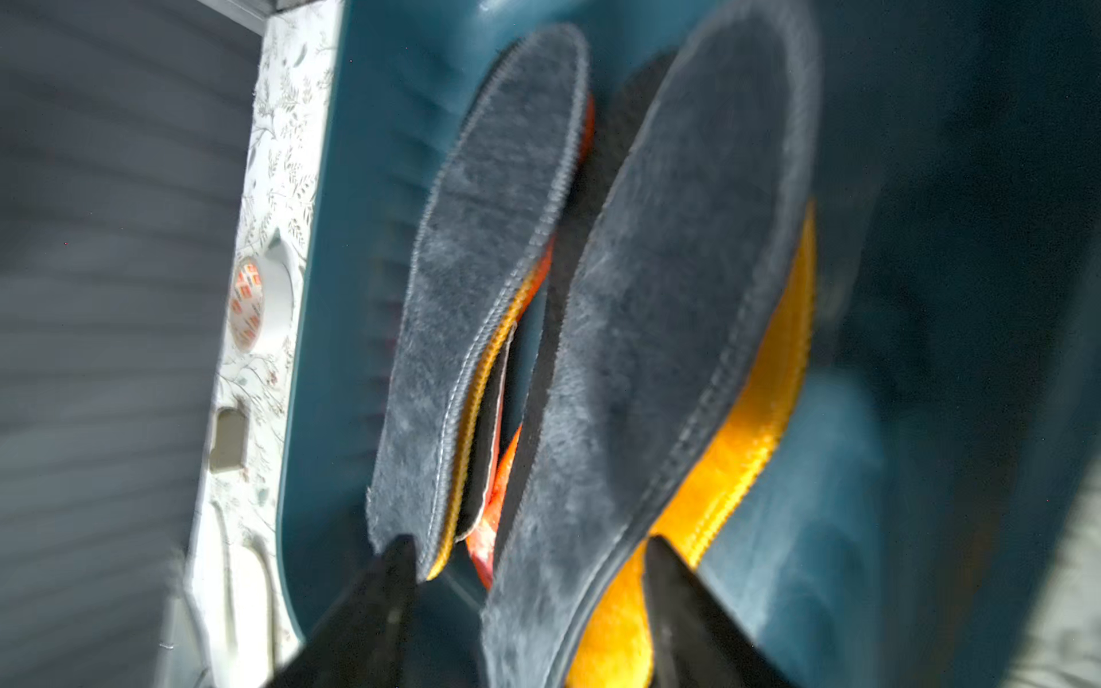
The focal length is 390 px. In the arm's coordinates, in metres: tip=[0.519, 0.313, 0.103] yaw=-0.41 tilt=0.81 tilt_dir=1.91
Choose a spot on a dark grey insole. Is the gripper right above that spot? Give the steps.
Dark grey insole: at (672, 298)
Going straight down, the gripper lands at: (583, 526)
Offset right in the image ~ 0.028 m
Offset up in the image ~ 0.062 m
Image right, in the arm's axes = (cos(yaw), sin(yaw)) = (cos(-0.41), sin(-0.41)) = (0.917, -0.399)
Image up, in the arm's axes = (-sin(yaw), cos(yaw)) = (0.399, 0.917)
Move = offset right * image right + offset up * image up = 0.028 * (0.917, -0.399) + 0.062 * (0.399, 0.917) = (0.050, 0.046) m
Goal = tip + move = (0.519, 0.313) + (0.050, 0.046) = (0.569, 0.359) m
Distance to move = sqrt(0.050**2 + 0.046**2) = 0.068 m
Lined up (within 0.02 m)? 0.068 >= 0.02, so no
